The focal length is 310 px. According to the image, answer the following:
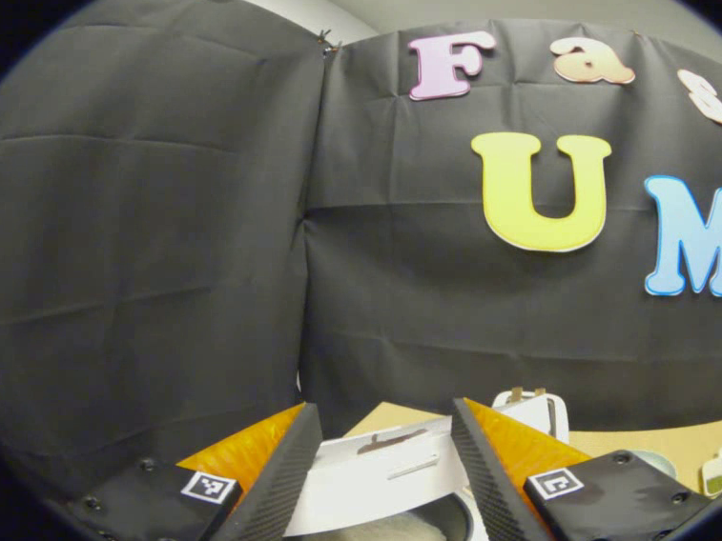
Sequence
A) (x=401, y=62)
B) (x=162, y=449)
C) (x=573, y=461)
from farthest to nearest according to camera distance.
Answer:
(x=401, y=62)
(x=162, y=449)
(x=573, y=461)

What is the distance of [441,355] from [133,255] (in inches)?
31.19

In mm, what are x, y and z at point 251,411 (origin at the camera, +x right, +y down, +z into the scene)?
(-344, 490, 799)

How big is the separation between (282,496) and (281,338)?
888 mm

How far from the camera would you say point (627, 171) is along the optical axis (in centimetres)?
47.2

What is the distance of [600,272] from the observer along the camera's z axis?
1.727ft

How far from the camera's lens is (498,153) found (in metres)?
0.653

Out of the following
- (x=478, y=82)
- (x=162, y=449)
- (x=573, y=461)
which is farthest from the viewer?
(x=478, y=82)

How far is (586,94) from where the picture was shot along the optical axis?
50.5 centimetres

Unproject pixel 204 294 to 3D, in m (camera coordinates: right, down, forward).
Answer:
(-0.403, 0.069, 0.707)

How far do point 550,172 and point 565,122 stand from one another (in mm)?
179

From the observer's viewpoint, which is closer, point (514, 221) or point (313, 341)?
point (514, 221)

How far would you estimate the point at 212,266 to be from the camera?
727mm

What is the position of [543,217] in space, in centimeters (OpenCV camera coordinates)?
(41.2, -13.9, 59.4)

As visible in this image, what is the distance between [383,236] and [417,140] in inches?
13.14

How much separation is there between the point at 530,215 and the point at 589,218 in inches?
5.73

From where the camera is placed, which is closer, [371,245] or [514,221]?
[514,221]

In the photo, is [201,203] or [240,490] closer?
[240,490]

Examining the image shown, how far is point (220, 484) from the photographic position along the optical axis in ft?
0.207

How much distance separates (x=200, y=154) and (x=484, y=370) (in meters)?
0.958

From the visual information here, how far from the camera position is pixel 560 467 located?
0.064m

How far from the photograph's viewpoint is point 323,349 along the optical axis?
2.992 ft

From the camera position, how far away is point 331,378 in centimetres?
89.6
